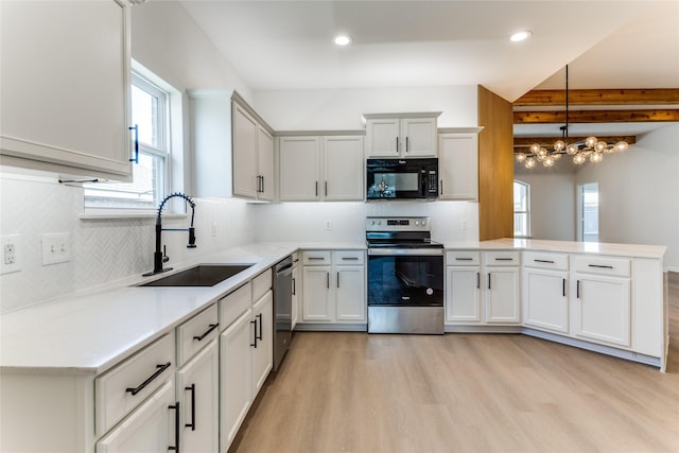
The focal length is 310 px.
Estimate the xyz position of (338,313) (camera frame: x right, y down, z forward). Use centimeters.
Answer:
(-1, 93, 335)

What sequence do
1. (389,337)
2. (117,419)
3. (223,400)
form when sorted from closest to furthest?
(117,419) → (223,400) → (389,337)

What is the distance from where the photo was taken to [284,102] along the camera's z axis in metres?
3.95

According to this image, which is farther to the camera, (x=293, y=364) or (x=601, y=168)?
(x=601, y=168)

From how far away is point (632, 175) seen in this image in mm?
6969

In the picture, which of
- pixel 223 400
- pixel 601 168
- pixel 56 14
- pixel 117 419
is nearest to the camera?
pixel 117 419

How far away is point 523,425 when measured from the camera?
1864mm

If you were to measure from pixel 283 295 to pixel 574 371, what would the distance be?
2412mm

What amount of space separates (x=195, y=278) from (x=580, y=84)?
17.5 ft

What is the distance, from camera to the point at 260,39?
2.80 metres

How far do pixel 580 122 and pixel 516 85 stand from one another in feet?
8.93

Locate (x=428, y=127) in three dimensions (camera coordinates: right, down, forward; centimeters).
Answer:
(97, -108, 343)

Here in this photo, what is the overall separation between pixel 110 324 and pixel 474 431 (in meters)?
1.93

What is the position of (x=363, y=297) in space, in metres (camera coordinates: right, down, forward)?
(0.25, 0.76, 3.34)

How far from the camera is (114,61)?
3.93ft

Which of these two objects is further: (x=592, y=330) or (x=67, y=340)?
(x=592, y=330)

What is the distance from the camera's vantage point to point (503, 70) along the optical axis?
3.41 meters

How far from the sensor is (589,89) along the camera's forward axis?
451cm

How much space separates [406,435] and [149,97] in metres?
2.68

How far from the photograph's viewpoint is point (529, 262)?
124 inches

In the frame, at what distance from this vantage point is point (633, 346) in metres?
2.60

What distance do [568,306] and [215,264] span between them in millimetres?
3119

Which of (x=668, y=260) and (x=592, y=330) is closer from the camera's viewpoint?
(x=592, y=330)
